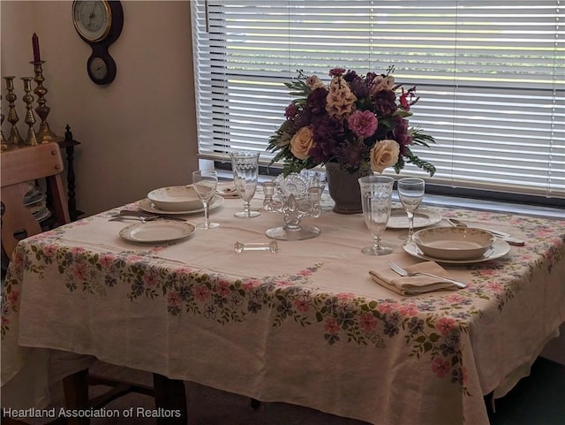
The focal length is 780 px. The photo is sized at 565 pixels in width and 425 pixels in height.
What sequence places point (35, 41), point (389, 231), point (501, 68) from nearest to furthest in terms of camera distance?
point (389, 231), point (501, 68), point (35, 41)

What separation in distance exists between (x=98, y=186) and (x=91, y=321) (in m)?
1.80

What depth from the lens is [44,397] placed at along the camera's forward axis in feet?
6.86

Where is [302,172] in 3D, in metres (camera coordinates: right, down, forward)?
(0.06, -0.11, 2.24)

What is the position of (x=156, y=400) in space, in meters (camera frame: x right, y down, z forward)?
(-0.34, 0.52, 2.14)

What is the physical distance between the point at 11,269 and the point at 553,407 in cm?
136

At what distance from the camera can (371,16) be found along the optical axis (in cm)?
268

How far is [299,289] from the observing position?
63.7 inches

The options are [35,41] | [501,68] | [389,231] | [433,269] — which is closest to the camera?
[433,269]

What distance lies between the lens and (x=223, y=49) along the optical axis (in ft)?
10.1

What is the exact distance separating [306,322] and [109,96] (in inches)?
84.8

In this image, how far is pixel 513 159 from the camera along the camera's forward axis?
100.0 inches

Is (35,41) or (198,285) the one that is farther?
(35,41)

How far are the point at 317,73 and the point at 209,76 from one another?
498mm

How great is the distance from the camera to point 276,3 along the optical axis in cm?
290

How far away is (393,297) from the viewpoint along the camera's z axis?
1.56 meters

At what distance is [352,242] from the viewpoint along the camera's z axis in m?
1.92

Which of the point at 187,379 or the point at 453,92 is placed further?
the point at 453,92

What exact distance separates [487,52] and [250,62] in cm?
96

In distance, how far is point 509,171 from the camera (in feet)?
8.38

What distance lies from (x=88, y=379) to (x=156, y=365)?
2.22 ft

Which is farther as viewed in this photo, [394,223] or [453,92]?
[453,92]

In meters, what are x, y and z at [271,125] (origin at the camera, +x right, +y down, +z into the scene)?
(-0.04, -0.34, 3.05)
